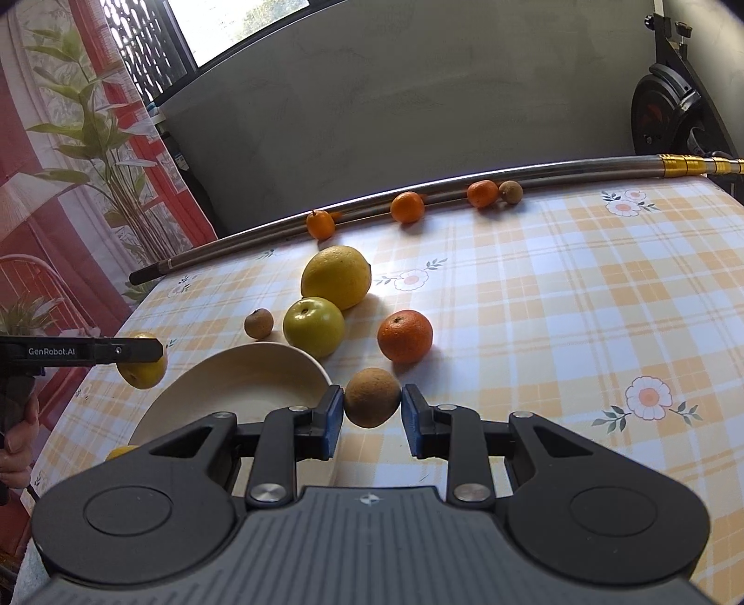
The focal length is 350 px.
To get to the cream plate at pixel (254, 379), what vertical direction in the photo does the lemon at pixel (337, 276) need to move in?
=> Down
With respect to the green apple at pixel (314, 328), what is the relative position of the lemon at pixel (337, 276) along the camera's left/right, up/down and forward/back axes?
=> Right by 1.4 cm; up by 4.0 cm; forward by 2.7 cm
With respect to the small brown fruit at pixel (259, 324), what is the relative position of the lemon at pixel (337, 276) along the camera's left/right, up/down and forward/back axes?
=> Right by 7.3 cm; up by 4.0 cm; back by 2.9 cm
Is the green apple narrow enough to fit between fingers with a 10 cm opening? (Y/N)
=> Y
